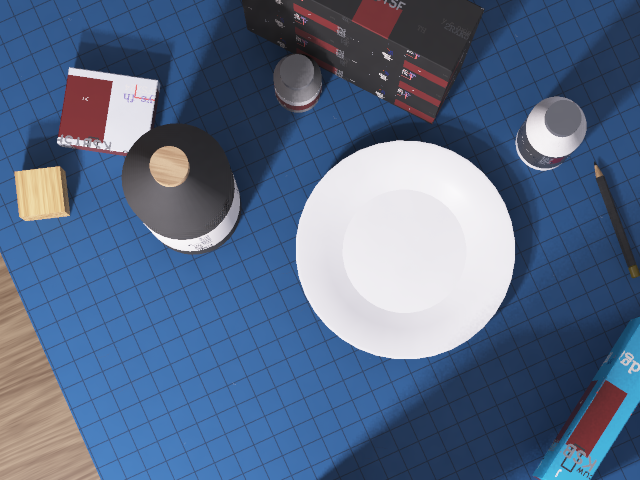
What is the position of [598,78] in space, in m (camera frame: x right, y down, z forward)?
(0.257, -0.149, 1.908)

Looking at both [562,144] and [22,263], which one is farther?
[22,263]

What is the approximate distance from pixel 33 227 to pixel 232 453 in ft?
0.91

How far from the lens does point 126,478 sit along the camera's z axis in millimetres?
1876

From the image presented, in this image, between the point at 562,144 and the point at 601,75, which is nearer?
the point at 562,144

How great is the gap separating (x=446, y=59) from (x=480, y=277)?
0.32 metres

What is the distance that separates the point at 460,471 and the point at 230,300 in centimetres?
26.1

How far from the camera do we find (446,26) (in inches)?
63.75

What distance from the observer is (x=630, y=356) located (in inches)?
70.74

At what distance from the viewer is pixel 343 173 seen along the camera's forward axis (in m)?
1.88

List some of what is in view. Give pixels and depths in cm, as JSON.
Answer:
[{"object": "block", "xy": [42, 193], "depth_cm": 185.7}, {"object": "plate", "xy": [405, 249], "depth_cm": 189.0}]

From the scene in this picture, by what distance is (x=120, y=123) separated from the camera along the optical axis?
1874 millimetres

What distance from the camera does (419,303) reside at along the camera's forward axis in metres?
1.89

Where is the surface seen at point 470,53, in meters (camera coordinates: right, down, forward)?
(0.139, -0.172, 1.910)

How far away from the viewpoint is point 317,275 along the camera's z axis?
1.88 meters

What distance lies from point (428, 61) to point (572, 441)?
38.1cm

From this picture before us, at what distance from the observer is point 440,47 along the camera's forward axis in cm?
161.8
